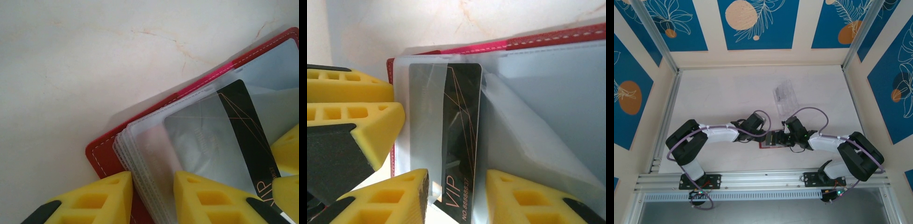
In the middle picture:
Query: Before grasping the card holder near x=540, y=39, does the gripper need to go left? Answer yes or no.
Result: No.
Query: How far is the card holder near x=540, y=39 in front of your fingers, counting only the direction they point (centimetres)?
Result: 0.9 centimetres.
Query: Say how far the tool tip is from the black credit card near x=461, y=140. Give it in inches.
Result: 0.8 inches.
